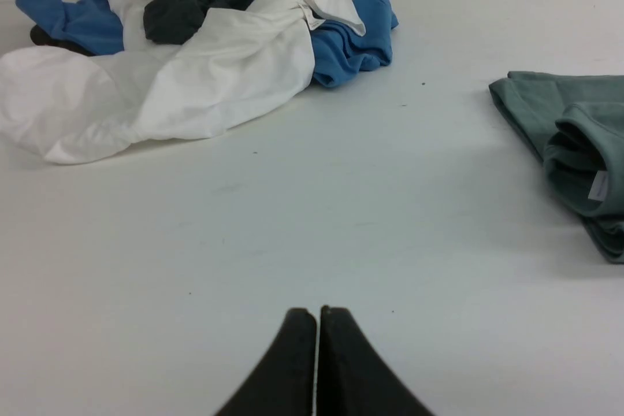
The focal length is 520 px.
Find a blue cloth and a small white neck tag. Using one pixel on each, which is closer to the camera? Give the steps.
Blue cloth: at (349, 52), depth ≈ 51.5 cm
Small white neck tag: at (598, 191), depth ≈ 31.7 cm
Compare the depths: 31.7 < 51.5
Closer to the camera: small white neck tag
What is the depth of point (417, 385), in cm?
25.0
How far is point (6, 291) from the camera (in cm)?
31.2
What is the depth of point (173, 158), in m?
0.413
